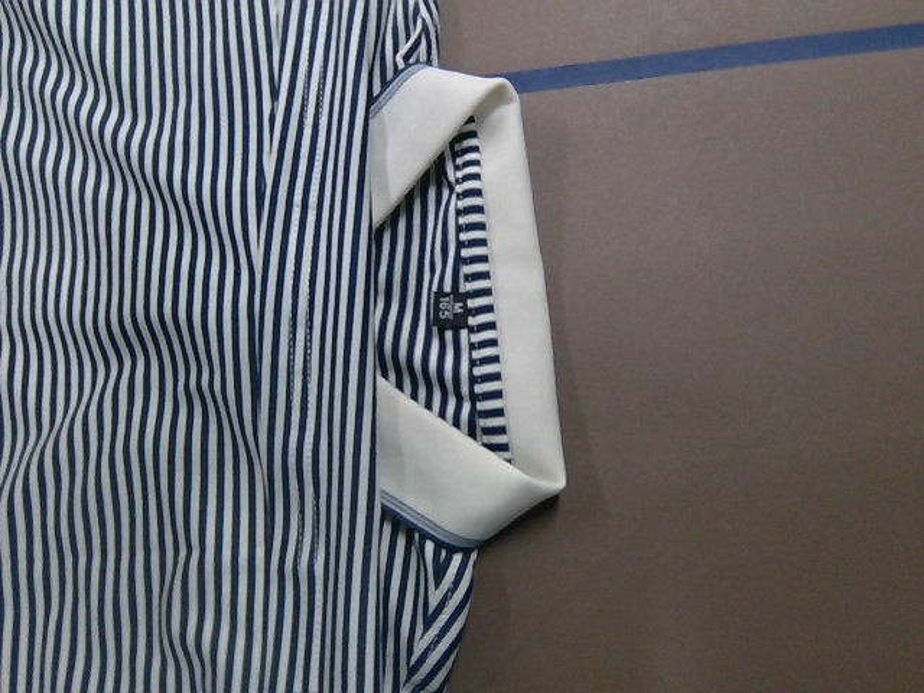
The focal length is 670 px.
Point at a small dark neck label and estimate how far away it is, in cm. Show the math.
Location: (451, 306)
Edges: (450, 292), (450, 328)
Apparent size = 328 - 292 = 36 px
Physical size ≈ 1.4 cm
Distance = focal length * physical size / apparent size = 670 * 1.4 / 36 = 26.1 cm
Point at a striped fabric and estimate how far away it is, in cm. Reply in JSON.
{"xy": [210, 306], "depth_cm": 26.6}
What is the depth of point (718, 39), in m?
0.268
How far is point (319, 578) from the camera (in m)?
0.248
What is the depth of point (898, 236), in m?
0.250
